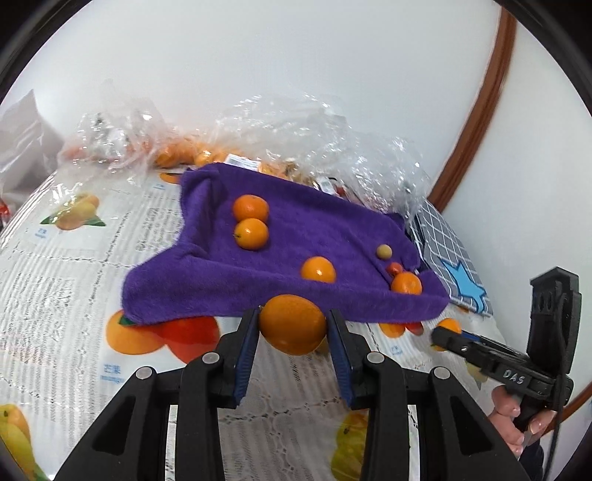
Test: the orange at pixel x=292, y=324 width greater than 6 cm?
A. No B. Yes
-> A
Can you measure the purple towel at pixel x=204, y=276 to the orange at pixel x=292, y=324?
A. 7.2 cm B. 4.1 cm C. 1.4 cm D. 2.4 cm
-> A
Depth of the purple towel from the viewer?
A. 1.9 cm B. 7.4 cm C. 14.4 cm D. 3.8 cm
-> C
